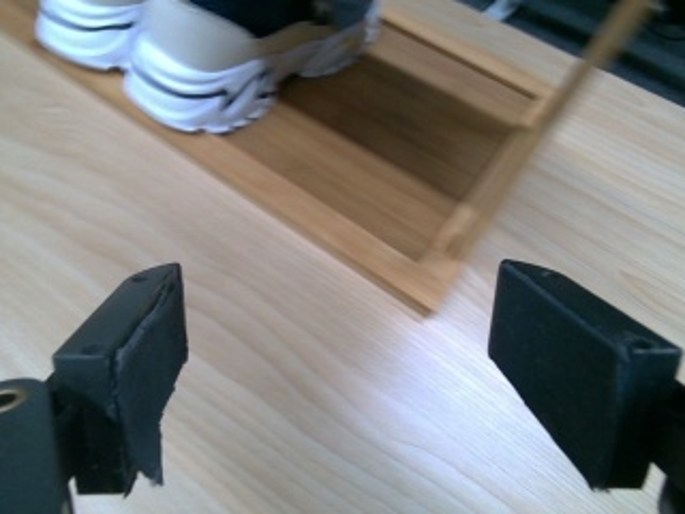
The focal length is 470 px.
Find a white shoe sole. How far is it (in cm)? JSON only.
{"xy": [198, 101], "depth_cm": 27.9}
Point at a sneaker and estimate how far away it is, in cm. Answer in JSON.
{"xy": [219, 48], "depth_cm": 26.4}
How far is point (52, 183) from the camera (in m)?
0.272
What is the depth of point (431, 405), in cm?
22.5
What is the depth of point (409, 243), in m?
0.269
